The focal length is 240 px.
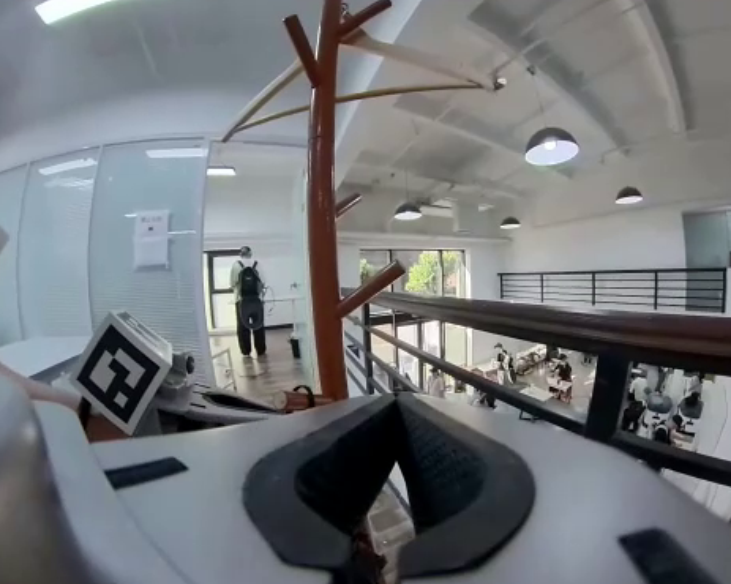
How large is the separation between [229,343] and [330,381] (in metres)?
4.046

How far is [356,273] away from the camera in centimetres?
540.3

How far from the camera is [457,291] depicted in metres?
6.007

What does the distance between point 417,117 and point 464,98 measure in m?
0.714

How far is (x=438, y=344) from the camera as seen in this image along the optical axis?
649.2 cm

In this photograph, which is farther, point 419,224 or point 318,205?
point 419,224

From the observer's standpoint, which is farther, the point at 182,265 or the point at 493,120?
the point at 493,120

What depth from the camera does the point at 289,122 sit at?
1.950 m

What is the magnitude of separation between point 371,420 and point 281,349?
402.2cm

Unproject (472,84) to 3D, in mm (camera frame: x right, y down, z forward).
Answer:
(130, -266, 223)

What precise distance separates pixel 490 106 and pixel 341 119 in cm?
244.3

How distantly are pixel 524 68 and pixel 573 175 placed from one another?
3.302 metres

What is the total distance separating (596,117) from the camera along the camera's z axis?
82.42 inches

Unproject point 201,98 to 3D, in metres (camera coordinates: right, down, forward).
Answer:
(-1.632, -1.786, 1.671)

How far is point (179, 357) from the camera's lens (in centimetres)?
19.2

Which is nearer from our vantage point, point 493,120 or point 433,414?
point 433,414

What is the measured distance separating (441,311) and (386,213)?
15.822 ft

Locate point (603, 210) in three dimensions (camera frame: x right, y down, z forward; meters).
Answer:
(4.571, -1.536, 3.132)

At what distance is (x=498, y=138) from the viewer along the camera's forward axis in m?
3.142

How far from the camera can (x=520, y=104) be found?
2359 millimetres

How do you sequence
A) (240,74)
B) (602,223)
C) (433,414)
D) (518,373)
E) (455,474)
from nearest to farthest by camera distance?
(455,474) → (433,414) → (240,74) → (602,223) → (518,373)

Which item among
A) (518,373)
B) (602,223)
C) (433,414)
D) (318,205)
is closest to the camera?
(433,414)

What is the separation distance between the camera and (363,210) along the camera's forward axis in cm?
506.5
